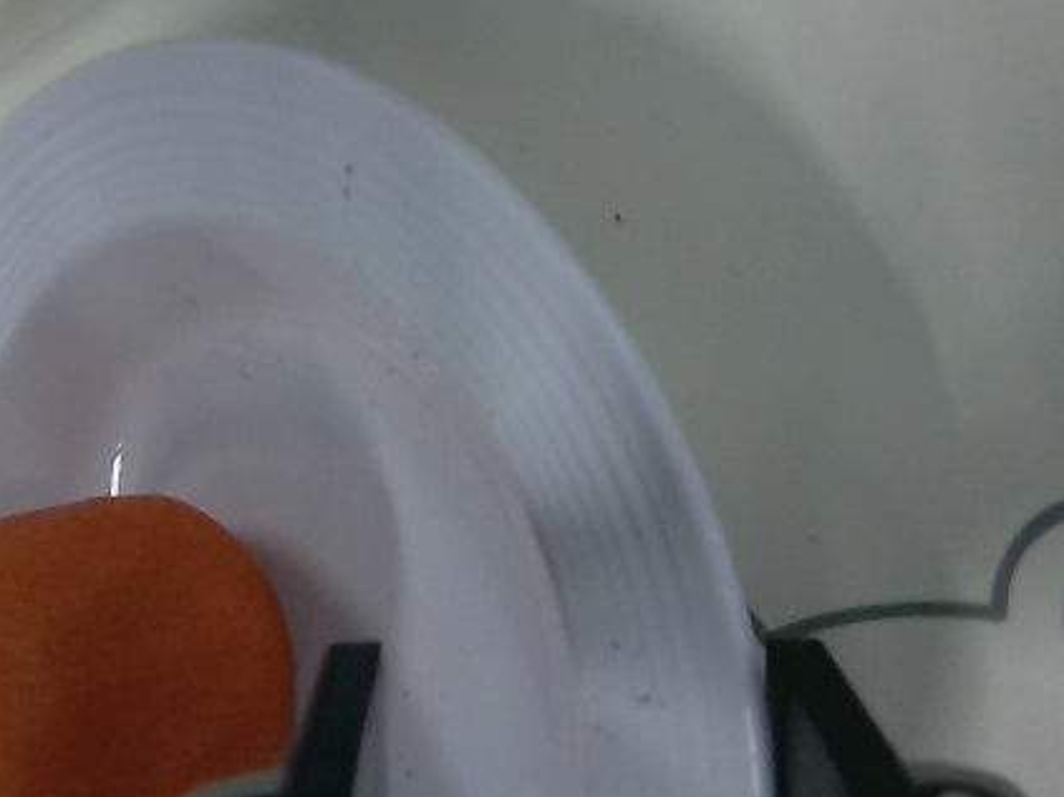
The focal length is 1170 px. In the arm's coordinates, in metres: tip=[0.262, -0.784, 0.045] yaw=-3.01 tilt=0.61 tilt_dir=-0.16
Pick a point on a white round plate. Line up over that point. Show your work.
White round plate: at (223, 281)
Spot straight below the gripper: (602, 688)
Error right in the picture ≈ -0.081 m
Error up in the picture ≈ 0.062 m
Picture right, in the arm's axes = (cos(yaw), sin(yaw)) = (cos(-3.01), sin(-3.01)) = (-0.991, -0.131)
Picture up, in the arm's axes = (-sin(yaw), cos(yaw)) = (0.131, -0.991)
Move = error right · picture right + error up · picture up = -0.081 · (-0.991, -0.131) + 0.062 · (0.131, -0.991) = (0.088, -0.051) m
Target = tip + move = (0.262, -0.784) + (0.088, -0.051) = (0.350, -0.835) m
Length of the move = √(0.088² + (-0.051)²) = 0.102 m
Lined up before moving (within 0.02 m)? 0.102 ≥ 0.02, so no
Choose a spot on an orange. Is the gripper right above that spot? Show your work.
Orange: at (66, 667)
Spot straight below the gripper: (602, 688)
Error right in the picture ≈ -0.076 m
Error up in the picture ≈ 0.001 m
Picture right, in the arm's axes = (cos(yaw), sin(yaw)) = (cos(-3.01), sin(-3.01)) = (-0.991, -0.131)
Picture up, in the arm's axes = (-sin(yaw), cos(yaw)) = (0.131, -0.991)
Move = error right · picture right + error up · picture up = -0.076 · (-0.991, -0.131) + 0.001 · (0.131, -0.991) = (0.075, 0.009) m
Target = tip + move = (0.262, -0.784) + (0.075, 0.009) = (0.337, -0.775) m
Length of the move = √(0.075² + 0.009²) = 0.076 m
Lined up (within 0.02 m)? 0.076 ≥ 0.02, so no
